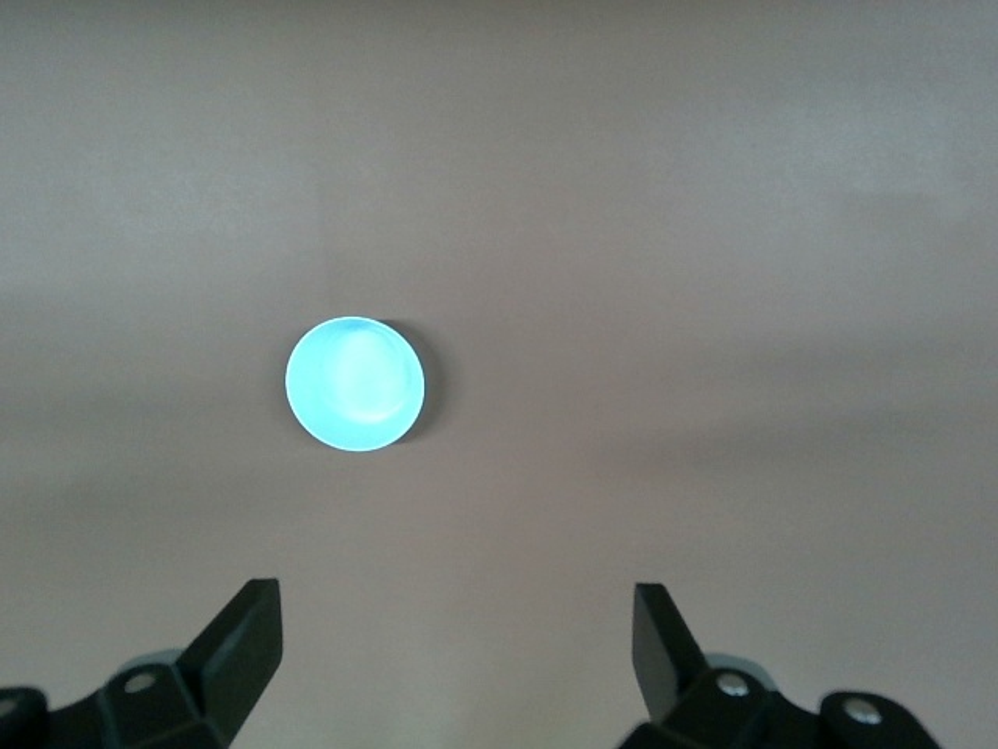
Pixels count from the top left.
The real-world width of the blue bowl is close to 122 mm.
